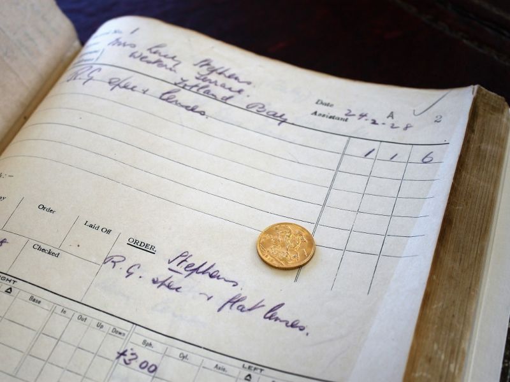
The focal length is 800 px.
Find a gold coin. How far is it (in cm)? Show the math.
Position in the image: (285, 246)
Edge pixels: (257, 244), (314, 247)
Apparent span = √((314 − 257)² + (247 − 244)²) = 57 px
Actual span ≈ 2.2 cm
Depth = focal length × actual span / apparent span = 800 × 2.2 / 57 = 30.9 cm
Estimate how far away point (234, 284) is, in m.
0.30
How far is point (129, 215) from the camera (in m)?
0.32
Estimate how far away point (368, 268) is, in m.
0.30
